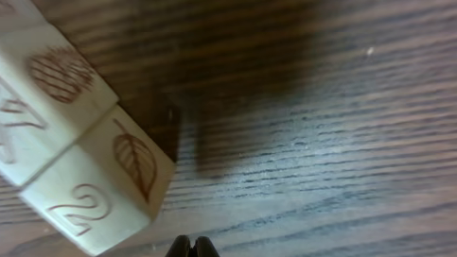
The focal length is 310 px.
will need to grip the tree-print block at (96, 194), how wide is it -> The real width of the tree-print block at (96, 194) is roughly 4 centimeters.
